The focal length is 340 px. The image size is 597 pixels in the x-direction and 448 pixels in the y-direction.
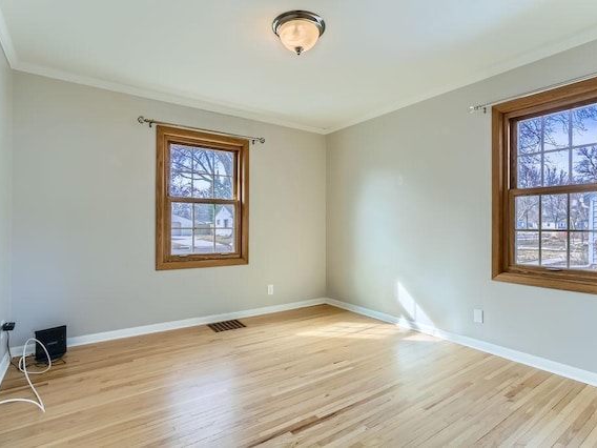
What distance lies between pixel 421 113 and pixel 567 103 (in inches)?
49.5

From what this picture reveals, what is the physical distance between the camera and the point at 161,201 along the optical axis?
3.59 meters

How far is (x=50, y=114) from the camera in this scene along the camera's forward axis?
10.0 ft

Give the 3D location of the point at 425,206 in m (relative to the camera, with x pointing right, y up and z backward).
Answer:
(1.34, 0.18, -3.57)

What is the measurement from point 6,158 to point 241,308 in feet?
8.84

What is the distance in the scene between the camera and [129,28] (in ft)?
7.87

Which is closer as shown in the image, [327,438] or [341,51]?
[327,438]

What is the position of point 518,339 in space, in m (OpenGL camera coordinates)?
(1.85, -0.97, -2.83)

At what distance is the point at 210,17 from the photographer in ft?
7.40

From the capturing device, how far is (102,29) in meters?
2.42

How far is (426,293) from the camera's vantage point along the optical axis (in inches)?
140

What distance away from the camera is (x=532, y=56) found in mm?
2721

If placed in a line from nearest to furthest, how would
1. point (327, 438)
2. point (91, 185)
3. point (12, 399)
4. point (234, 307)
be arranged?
point (327, 438) → point (12, 399) → point (91, 185) → point (234, 307)

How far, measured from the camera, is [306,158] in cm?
474

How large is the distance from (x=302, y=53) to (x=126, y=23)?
1267 millimetres

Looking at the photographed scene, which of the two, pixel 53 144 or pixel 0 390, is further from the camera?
pixel 53 144

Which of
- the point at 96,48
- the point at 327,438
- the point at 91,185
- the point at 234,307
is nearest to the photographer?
the point at 327,438

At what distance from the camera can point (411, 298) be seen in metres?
3.71

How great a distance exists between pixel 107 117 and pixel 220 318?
96.6 inches

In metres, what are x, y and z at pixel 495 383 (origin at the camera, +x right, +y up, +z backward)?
(1.43, -1.16, -2.45)

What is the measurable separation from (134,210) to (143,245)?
370mm

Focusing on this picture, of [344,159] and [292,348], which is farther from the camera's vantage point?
[344,159]

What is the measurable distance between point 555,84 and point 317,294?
11.6ft
